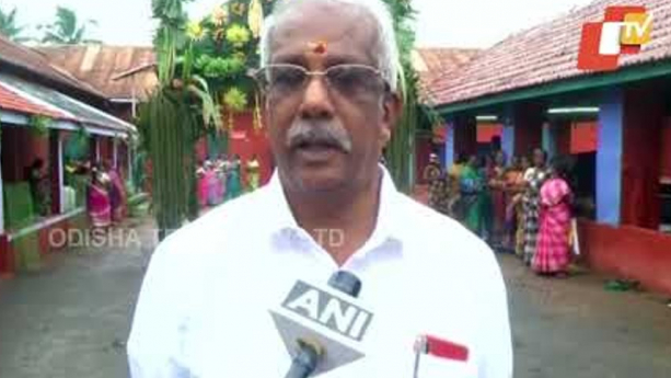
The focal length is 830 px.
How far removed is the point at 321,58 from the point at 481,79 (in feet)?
44.7

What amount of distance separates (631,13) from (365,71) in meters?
8.10

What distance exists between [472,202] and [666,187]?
378 centimetres

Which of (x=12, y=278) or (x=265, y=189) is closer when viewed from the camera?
(x=265, y=189)

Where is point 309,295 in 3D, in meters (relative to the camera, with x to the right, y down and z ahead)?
(-0.04, 0.15, 1.20)

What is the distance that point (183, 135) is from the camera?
821 cm

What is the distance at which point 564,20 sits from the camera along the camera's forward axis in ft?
48.4

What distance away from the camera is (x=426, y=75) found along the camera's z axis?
22.5m

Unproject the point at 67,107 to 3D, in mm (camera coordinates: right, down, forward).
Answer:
(-4724, -1427, 14555)

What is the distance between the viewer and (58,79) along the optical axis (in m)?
16.5

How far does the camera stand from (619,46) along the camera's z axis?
872cm

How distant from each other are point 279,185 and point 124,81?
74.1 feet

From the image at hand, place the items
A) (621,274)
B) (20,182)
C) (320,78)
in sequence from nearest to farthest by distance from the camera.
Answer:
(320,78) < (621,274) < (20,182)

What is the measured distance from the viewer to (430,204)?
13870 mm

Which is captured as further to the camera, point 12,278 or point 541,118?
point 541,118

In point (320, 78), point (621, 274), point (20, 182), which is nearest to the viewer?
point (320, 78)

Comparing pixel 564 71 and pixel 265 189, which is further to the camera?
pixel 564 71

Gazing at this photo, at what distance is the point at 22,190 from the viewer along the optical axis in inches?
467

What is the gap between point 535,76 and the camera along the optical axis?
1144 cm

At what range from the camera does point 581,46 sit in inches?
361

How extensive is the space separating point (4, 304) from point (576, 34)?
8.79 metres

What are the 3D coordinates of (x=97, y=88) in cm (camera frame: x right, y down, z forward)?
(-652, -276, 2267)

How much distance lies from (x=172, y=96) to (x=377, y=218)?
6534mm
